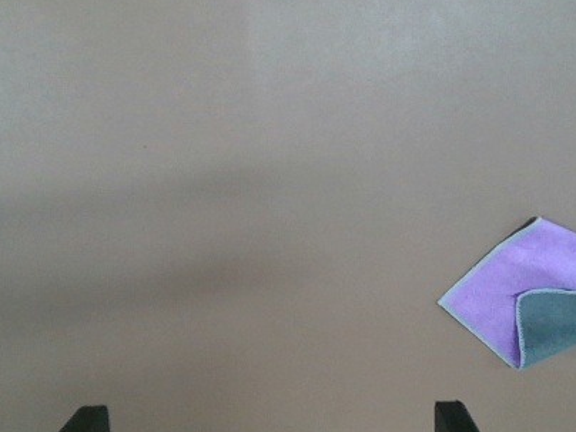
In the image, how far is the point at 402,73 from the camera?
59.0 centimetres

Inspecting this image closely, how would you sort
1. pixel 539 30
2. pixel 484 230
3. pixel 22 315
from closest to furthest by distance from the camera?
1. pixel 539 30
2. pixel 484 230
3. pixel 22 315

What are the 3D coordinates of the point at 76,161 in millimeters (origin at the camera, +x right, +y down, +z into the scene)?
(-238, -61, 630)

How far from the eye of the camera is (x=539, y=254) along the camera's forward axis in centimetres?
62.6

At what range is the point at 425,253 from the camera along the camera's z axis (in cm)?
63.7

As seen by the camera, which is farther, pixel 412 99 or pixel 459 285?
pixel 459 285

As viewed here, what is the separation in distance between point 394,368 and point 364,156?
10.42 inches

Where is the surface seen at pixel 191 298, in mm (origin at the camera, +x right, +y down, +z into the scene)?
(-114, 98, 663)

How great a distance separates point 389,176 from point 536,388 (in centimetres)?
32.9

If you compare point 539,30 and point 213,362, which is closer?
point 539,30

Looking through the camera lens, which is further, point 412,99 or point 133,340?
point 133,340

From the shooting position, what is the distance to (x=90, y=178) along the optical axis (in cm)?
63.4

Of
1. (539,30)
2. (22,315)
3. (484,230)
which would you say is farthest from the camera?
(22,315)

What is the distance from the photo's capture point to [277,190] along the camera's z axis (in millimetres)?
627

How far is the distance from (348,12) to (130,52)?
0.780 feet

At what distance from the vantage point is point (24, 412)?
0.708 m

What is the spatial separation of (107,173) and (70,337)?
211 mm

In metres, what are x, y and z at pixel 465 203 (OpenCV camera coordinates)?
(0.203, -0.015, 0.621)

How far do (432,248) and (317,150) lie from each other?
177mm

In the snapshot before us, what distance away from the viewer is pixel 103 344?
68.2 centimetres

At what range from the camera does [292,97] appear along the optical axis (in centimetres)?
60.2

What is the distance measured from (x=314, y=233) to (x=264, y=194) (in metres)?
0.072

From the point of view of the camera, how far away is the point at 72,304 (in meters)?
0.671
